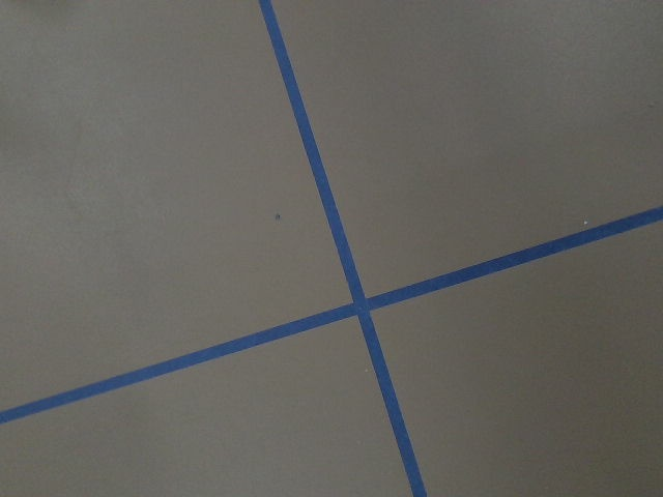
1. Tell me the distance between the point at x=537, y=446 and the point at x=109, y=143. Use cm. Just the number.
43.3
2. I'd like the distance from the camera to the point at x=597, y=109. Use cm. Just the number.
37.3
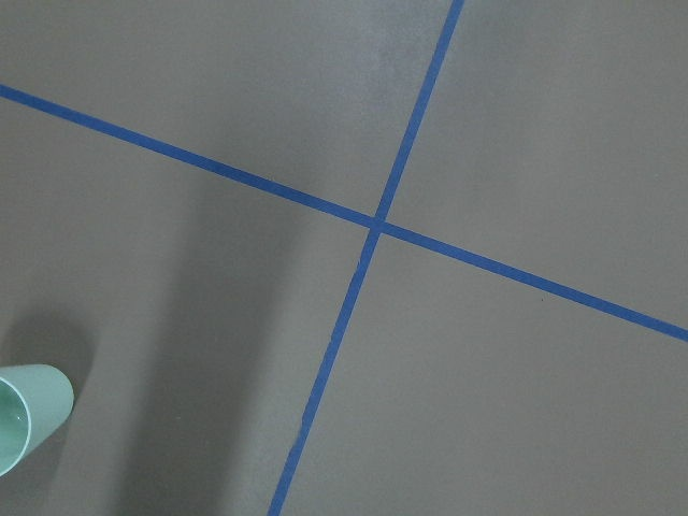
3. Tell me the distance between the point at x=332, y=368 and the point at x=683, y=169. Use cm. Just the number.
36.7
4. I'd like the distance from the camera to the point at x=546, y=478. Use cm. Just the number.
43.8
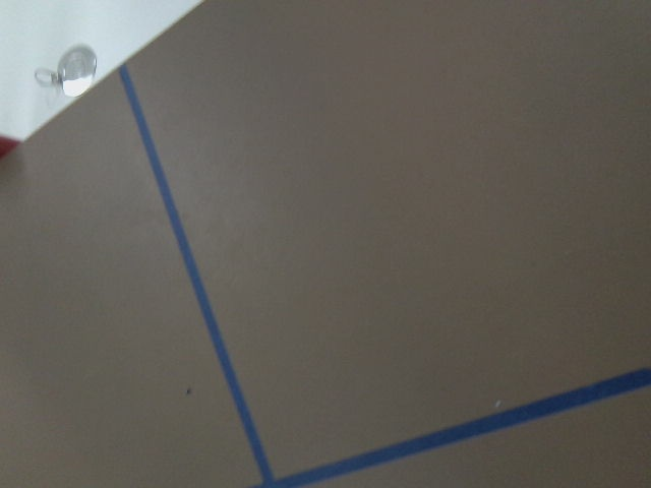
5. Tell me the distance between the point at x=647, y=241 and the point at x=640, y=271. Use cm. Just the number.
1.8
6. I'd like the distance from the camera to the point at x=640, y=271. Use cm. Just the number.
26.3
